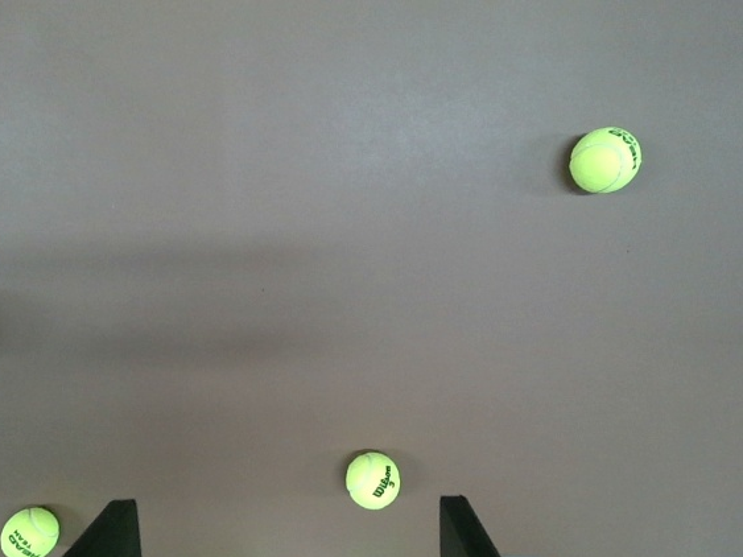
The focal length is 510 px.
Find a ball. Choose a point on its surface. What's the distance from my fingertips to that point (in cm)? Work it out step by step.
Where the fingertips would meet: at (290, 504), depth: about 16.4 cm
Ball: at (606, 157), depth: about 51.6 cm
Forward = object depth - fingertip depth = 51.6 - 16.4 = 35.2 cm
Right of the fingertips: about 29.9 cm
Down from the fingertips: about -22.4 cm
Distance = sqrt(forward^2 + right^2 + down^2) = sqrt(35.2^2 + 29.9^2 + (-22.4)^2) = 51.3 cm
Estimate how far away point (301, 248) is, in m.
0.603
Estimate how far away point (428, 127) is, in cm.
56.4
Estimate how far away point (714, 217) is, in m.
0.582
